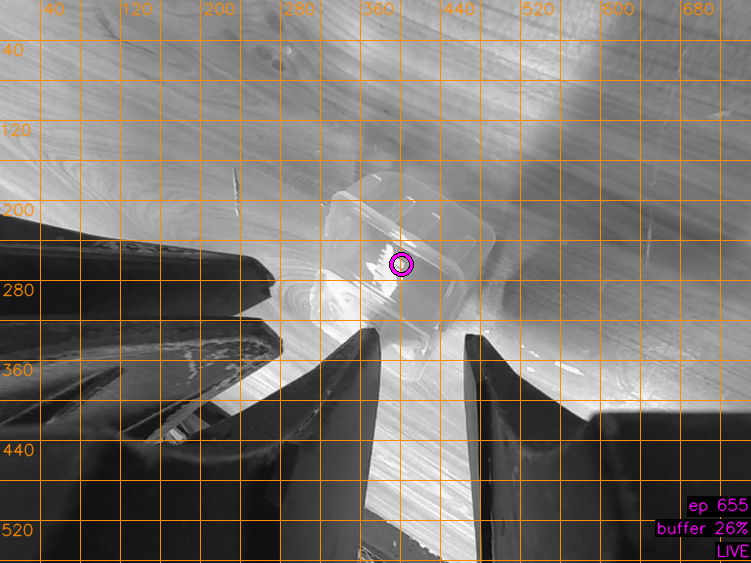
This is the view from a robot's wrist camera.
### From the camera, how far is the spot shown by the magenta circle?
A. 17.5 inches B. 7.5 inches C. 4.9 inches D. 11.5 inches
C. 4.9 inches

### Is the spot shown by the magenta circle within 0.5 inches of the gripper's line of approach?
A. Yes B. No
B. No

